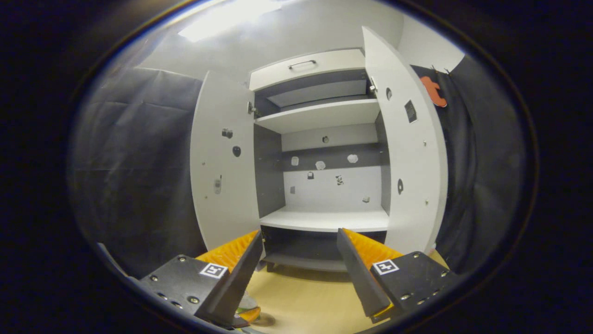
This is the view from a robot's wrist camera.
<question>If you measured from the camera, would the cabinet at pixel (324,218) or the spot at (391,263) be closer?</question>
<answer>The spot at (391,263)</answer>
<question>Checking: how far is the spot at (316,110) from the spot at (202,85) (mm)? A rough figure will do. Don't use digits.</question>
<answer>Three hundred ninety-seven millimetres</answer>
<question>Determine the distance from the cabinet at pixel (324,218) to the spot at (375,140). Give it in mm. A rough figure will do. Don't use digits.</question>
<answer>Four hundred seventy-seven millimetres</answer>
